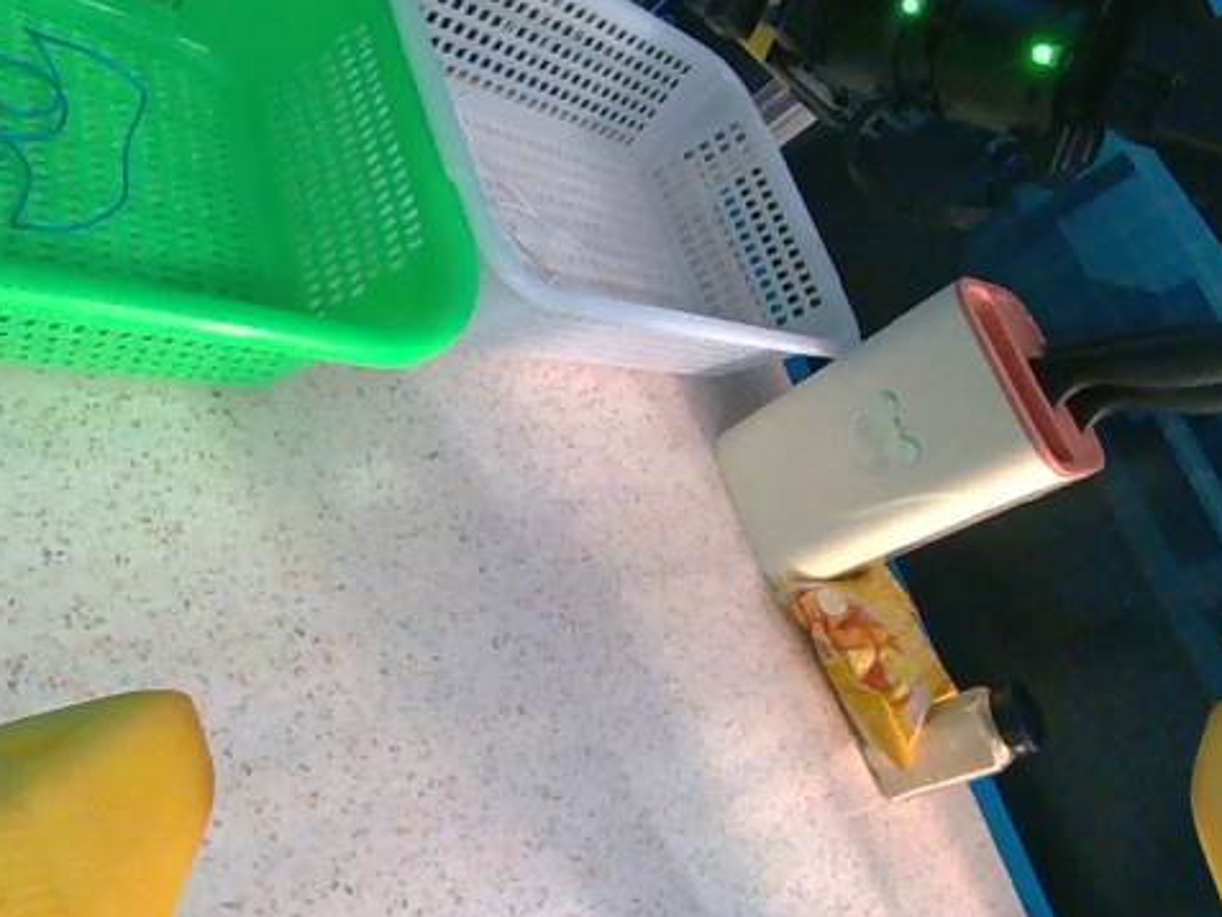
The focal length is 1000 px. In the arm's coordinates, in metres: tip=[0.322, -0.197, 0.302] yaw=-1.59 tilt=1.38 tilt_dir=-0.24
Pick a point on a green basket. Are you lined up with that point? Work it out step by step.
Green basket: at (152, 157)
Going straight down, the gripper lands: below the image
Gap right in the image ≈ -0.062 m
Gap up in the image ≈ 0.340 m
Image right, in the arm's axes = (cos(yaw), sin(yaw)) = (cos(-1.59), sin(-1.59)) = (-0.019, -1.000)
Image up, in the arm's axes = (-sin(yaw), cos(yaw)) = (1.000, -0.019)
Move = gap right × image right + gap up × image up = -0.062 × (-0.019, -1.000) + 0.340 × (1.000, -0.019) = (0.341, 0.056) m
New position = tip + move = (0.322, -0.197) + (0.341, 0.056) = (0.663, -0.141) m
Length of the move = √(0.341² + 0.056²) = 0.346 m
Lined up (within 0.02 m)? 0.346 ≥ 0.02, so no
